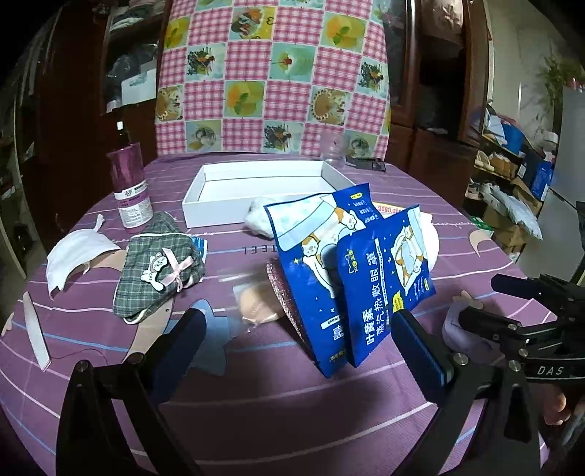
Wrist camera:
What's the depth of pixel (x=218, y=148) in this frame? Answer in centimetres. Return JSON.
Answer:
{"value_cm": 63.4}
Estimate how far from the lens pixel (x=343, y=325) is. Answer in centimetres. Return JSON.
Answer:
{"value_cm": 15.1}
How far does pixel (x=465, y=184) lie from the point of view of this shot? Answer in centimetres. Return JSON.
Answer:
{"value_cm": 79.4}
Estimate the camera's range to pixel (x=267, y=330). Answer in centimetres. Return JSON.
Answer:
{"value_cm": 17.5}
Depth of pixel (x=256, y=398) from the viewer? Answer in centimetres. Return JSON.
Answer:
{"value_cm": 12.6}
